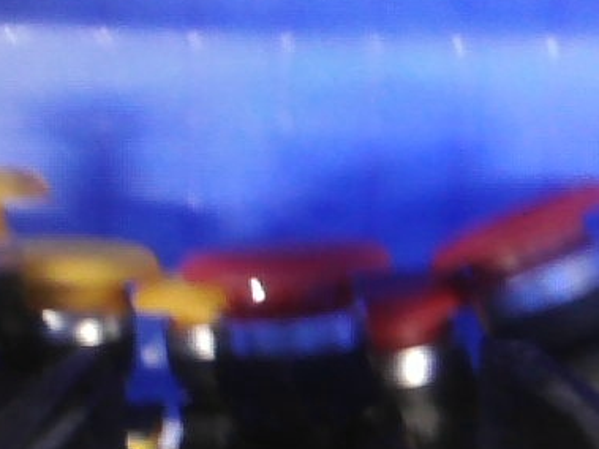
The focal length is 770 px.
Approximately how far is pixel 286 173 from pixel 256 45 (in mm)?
32

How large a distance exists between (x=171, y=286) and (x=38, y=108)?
0.063 m

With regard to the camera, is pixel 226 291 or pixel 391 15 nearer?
pixel 226 291

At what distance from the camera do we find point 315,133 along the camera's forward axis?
0.191m

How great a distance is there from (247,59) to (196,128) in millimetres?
21

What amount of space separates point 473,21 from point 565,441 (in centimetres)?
12.7

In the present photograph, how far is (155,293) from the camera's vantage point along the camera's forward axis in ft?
0.536

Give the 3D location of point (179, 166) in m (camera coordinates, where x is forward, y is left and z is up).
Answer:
(0.191, 0.030, 0.014)

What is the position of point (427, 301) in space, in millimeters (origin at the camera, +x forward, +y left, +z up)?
(158, -26, -16)

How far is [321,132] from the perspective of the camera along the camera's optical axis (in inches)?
7.52

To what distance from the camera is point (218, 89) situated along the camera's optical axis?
7.52 inches

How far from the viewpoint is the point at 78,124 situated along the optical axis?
0.191m

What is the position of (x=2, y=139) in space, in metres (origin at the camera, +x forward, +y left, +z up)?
(0.191, 0.073, 0.021)

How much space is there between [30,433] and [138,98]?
11.9cm

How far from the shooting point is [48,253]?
15.8 cm

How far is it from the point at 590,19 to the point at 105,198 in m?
0.127

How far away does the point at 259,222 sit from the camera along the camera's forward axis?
19.1 cm

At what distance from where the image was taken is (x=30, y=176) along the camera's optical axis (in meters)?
0.137

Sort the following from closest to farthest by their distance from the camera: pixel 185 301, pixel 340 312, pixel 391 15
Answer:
pixel 340 312 → pixel 185 301 → pixel 391 15

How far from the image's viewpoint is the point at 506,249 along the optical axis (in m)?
0.146

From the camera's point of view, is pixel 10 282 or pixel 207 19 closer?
pixel 10 282

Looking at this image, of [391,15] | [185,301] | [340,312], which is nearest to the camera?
[340,312]

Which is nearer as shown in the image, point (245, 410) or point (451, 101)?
point (245, 410)
